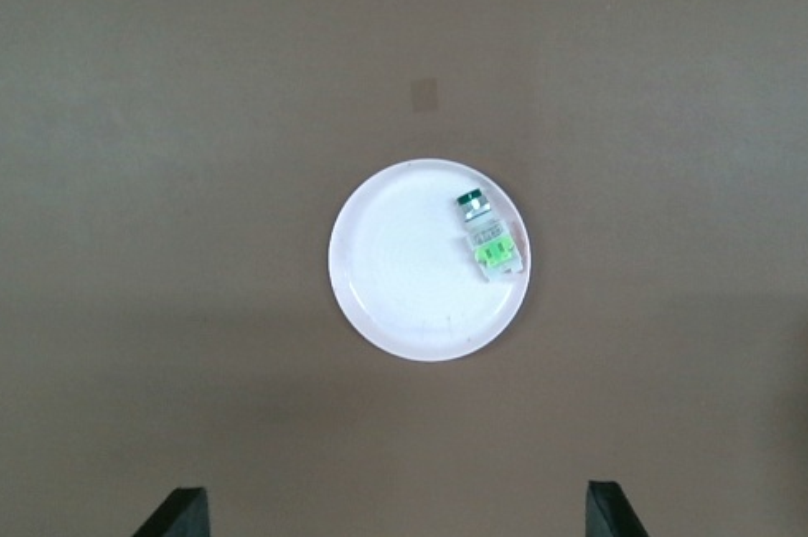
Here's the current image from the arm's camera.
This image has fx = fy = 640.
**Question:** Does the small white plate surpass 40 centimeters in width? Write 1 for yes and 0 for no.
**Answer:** 0

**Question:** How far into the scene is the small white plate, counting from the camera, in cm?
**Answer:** 60.1

